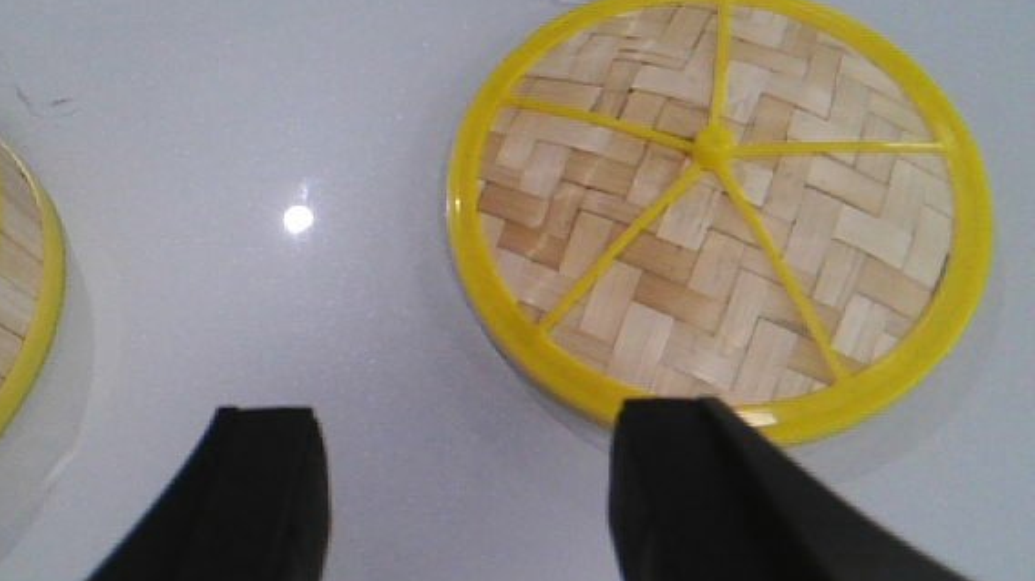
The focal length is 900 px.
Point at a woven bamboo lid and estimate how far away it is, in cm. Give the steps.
Location: (717, 193)
Edges: (448, 179), (988, 235)
Apparent size = sqrt((988 - 448)^2 + (235 - 179)^2) = 543 px
True size: about 21.9 cm
Depth = focal length * true size / apparent size = 900 * 21.9 / 543 = 36.3 cm
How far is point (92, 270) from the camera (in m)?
0.422
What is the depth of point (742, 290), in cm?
34.7
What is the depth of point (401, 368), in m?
0.383
